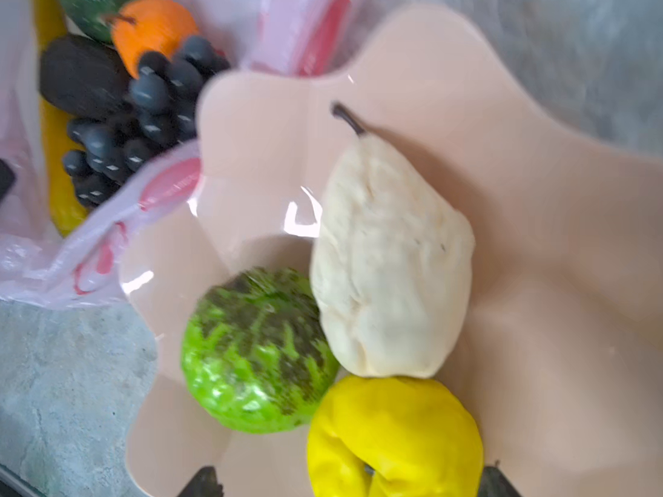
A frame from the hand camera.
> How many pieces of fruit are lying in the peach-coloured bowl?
Three pieces
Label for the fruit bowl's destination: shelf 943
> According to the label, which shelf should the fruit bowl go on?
The fruit bowl should go on shelf 943.
> width of the cream pear at (390,276)?
I'd estimate 6.2 cm.
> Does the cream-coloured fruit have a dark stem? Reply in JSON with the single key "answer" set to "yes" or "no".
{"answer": "yes"}
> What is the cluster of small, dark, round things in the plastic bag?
It is a bunch of dark grapes.
> Tell me the distance from the viewpoint to the cream pear at (390,276).
About 14.3 cm from the camera.
